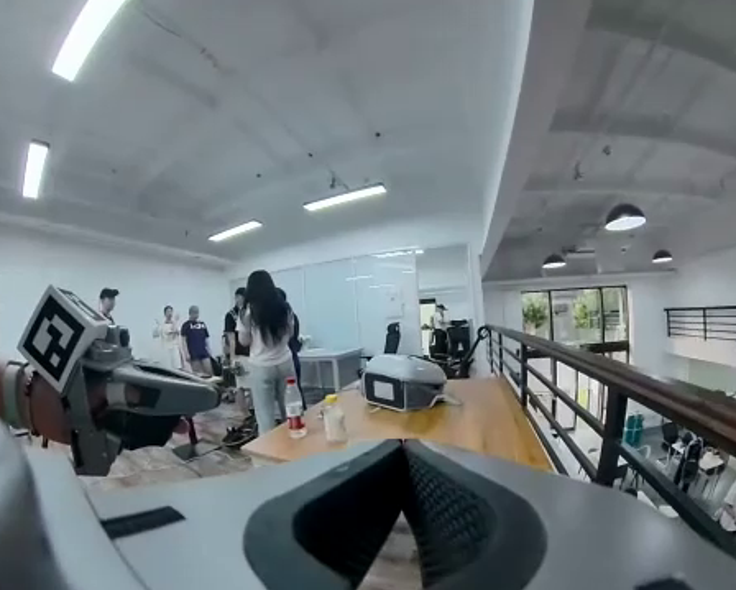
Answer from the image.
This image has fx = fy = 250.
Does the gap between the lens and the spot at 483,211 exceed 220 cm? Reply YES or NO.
YES.

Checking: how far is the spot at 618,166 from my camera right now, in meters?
About 2.631 m.

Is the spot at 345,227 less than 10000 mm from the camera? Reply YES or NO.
YES.

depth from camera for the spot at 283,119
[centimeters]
About 291.8 cm.

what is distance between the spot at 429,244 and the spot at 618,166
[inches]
About 139.0 in.

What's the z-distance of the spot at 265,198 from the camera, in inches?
About 184.6 in.

